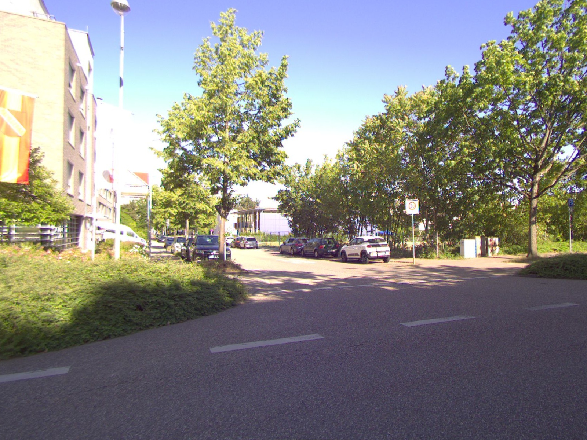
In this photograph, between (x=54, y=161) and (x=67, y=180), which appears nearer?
(x=54, y=161)

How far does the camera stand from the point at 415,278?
38.3 ft

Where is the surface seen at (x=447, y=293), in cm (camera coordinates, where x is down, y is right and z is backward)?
(172, 372, -854)

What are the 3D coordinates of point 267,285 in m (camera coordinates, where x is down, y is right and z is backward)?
(1.83, -0.74, -10.53)

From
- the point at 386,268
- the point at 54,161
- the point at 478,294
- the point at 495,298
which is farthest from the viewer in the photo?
the point at 54,161

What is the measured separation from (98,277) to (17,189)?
37.1ft

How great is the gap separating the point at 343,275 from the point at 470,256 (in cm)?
908

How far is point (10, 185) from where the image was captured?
15.1 m

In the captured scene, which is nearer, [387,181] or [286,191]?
[387,181]

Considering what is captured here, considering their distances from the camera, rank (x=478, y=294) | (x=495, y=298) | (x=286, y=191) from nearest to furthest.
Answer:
(x=495, y=298), (x=478, y=294), (x=286, y=191)

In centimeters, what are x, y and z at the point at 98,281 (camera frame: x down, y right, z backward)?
(103, -338, -647)

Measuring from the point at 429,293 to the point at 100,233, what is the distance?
30.8 m

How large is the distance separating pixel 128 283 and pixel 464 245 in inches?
692

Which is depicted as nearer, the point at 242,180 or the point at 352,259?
the point at 242,180

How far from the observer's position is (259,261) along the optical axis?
67.6 feet

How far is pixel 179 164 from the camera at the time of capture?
15145mm

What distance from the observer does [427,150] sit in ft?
58.9

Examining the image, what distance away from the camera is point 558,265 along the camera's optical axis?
1271 centimetres

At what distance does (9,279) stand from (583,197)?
36232 mm

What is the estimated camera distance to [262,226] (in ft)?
256

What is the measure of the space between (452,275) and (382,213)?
12878mm

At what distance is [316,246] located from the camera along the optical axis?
25774 mm

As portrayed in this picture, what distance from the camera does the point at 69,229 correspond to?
84.9ft
